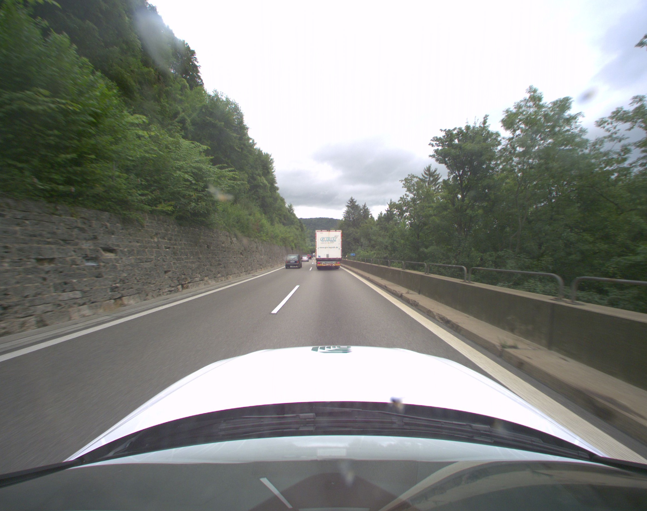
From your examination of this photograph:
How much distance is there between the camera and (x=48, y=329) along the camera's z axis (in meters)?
5.07

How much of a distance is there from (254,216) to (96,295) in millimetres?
19933

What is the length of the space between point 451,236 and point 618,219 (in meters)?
8.13

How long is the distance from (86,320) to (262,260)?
18576mm

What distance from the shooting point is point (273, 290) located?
1061cm

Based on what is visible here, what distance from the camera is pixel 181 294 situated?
974 centimetres

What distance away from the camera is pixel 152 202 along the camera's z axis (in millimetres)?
9834

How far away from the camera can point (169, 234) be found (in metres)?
10.3

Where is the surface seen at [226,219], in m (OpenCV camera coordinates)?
(-7.38, -2.46, 17.65)

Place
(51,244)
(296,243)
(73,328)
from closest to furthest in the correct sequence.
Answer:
(73,328)
(51,244)
(296,243)

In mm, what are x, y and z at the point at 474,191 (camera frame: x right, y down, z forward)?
(7815, -3315, 12935)

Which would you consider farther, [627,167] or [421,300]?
[627,167]

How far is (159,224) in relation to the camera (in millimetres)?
9874

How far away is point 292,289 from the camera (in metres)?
10.8

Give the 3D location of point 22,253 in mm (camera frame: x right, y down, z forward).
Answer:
(-6469, -6, 5122)

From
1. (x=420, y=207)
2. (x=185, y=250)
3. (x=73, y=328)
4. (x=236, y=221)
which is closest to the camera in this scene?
(x=73, y=328)

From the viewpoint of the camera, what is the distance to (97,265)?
681 cm

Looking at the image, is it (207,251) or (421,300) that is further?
(207,251)

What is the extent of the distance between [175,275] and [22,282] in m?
4.96

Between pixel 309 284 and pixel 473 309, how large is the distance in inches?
335

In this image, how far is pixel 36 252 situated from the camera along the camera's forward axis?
5355 mm

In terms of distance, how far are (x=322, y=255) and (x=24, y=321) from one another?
1899 centimetres

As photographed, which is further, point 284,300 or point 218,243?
point 218,243
